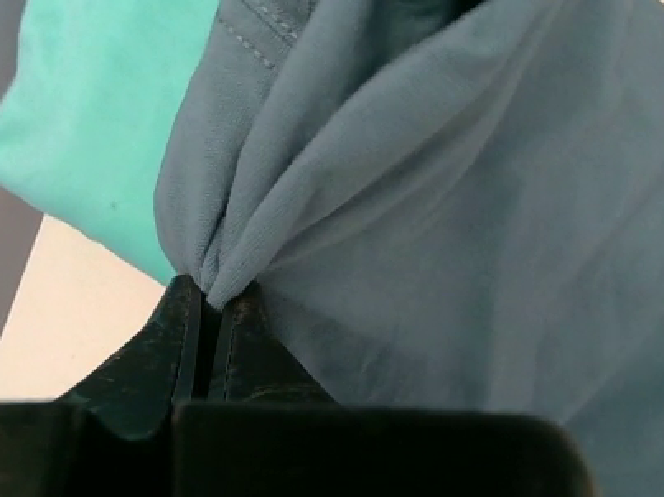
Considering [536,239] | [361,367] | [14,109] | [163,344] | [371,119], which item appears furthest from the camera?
[14,109]

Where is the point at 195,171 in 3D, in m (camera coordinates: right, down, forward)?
(-0.027, -0.015, 0.127)

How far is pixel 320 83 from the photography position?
4.95 inches

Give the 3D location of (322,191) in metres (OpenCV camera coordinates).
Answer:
(-0.002, -0.011, 0.124)

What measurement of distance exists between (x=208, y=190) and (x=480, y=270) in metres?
0.081

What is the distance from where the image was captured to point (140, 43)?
11.02 inches

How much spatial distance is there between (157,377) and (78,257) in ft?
1.172

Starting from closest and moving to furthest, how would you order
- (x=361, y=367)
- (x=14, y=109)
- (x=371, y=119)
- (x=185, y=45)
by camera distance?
(x=371, y=119) → (x=361, y=367) → (x=185, y=45) → (x=14, y=109)

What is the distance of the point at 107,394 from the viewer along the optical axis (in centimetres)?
8.0

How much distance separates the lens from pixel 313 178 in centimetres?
12.1

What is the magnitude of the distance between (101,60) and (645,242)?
236mm

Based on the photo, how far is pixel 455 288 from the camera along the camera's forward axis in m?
0.171

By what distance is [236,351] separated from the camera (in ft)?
0.322

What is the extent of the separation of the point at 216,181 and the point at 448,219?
0.065 meters

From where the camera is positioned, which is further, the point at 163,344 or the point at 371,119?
the point at 371,119

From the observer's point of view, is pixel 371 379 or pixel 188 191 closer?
pixel 188 191

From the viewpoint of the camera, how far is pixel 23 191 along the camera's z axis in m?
0.323

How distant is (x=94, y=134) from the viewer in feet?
0.939

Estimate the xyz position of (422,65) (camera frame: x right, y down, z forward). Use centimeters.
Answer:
(1.8, -3.6, 12.9)

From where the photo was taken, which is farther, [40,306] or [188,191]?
[40,306]

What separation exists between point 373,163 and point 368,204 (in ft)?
0.049

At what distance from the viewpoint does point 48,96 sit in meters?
0.312

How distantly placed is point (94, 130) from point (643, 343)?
0.759 ft
